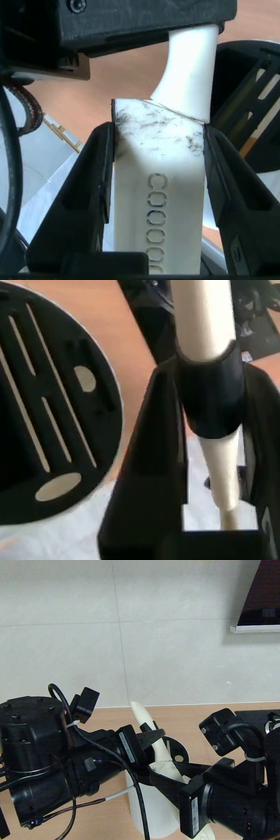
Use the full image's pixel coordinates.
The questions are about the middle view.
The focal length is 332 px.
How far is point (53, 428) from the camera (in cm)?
17.8
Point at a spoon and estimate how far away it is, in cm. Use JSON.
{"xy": [59, 489], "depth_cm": 16.5}
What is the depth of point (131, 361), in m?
0.543
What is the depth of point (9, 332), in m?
0.175
